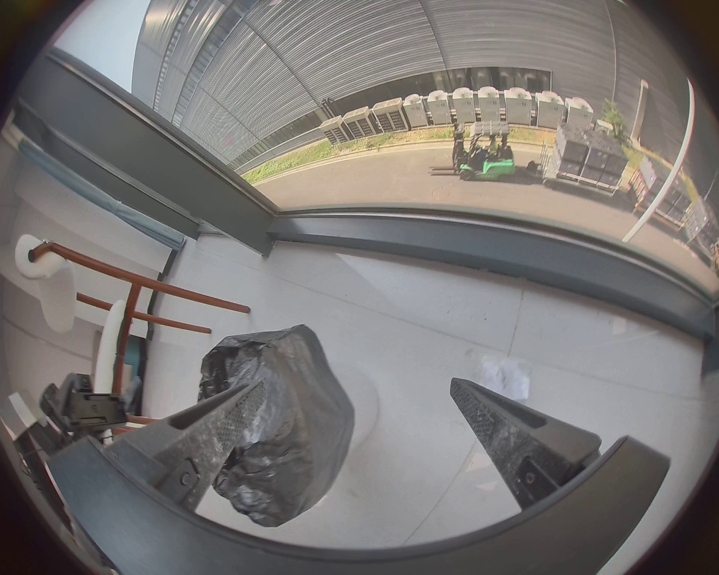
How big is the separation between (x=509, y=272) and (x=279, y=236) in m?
0.692

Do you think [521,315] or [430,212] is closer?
[521,315]

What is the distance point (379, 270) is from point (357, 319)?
0.413ft

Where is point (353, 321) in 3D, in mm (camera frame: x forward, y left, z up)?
(444, 11, -77)

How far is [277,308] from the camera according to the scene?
1.922 ft

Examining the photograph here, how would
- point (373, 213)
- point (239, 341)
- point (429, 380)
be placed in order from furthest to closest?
point (373, 213), point (429, 380), point (239, 341)

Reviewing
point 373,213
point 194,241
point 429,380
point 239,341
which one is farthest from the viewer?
point 194,241

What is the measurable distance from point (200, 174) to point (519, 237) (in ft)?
2.657

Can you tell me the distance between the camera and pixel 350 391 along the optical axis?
0.389 metres

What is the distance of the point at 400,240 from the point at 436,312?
16.1 cm

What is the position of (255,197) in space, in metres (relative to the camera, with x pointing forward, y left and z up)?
(0.593, 0.354, 0.316)

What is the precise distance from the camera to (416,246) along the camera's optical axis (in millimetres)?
375

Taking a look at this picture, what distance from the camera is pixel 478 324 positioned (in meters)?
0.318

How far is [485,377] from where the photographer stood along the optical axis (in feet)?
0.930

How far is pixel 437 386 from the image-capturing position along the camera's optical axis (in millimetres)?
316

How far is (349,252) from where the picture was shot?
0.518 m

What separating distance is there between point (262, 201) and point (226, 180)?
145mm

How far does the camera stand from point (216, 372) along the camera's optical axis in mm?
234

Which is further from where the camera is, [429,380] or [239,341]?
[429,380]

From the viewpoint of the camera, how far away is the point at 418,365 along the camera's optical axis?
1.136 feet

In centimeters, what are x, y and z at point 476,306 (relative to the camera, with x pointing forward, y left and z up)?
(33.1, -22.2, -3.3)

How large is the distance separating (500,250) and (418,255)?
0.539 ft
